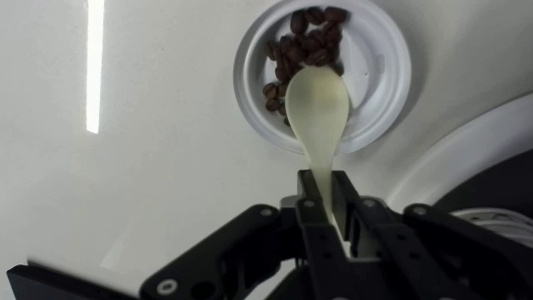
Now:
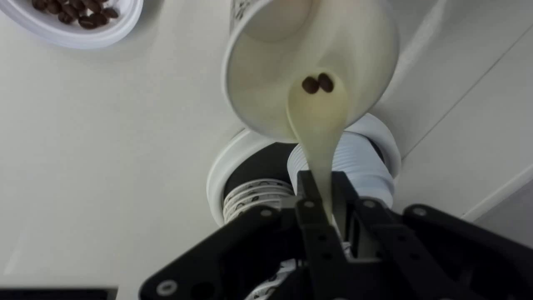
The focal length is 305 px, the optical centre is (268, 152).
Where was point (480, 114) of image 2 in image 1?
out of view
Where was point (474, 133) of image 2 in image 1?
out of view
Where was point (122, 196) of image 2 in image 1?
[253, 198]
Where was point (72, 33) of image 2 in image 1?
out of view
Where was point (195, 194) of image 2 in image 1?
hidden
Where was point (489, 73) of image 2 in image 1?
out of view
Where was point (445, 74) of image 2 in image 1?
out of view
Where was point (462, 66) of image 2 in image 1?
out of view
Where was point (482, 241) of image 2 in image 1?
on the gripper
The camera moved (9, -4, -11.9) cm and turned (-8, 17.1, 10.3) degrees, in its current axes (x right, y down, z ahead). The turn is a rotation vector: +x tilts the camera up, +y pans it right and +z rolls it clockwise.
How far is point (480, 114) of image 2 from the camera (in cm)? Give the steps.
Match in image 1: out of view, so can't triangulate
Depth by eye ≈ 31.2 cm
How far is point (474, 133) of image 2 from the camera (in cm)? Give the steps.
Match in image 1: out of view, so can't triangulate
Depth by eye ≈ 32.6 cm
